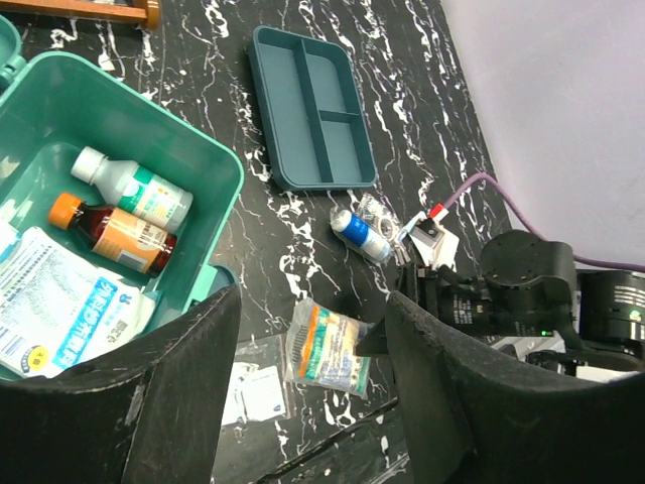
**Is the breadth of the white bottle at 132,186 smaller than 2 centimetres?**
No

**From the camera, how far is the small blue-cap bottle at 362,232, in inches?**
Approx. 19.9 inches

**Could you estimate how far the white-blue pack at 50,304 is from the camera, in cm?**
Approx. 29.2 centimetres

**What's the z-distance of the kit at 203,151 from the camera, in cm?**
Approx. 32.0 centimetres

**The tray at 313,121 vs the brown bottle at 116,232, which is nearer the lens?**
The brown bottle

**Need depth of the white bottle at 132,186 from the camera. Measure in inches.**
Approx. 13.4 inches

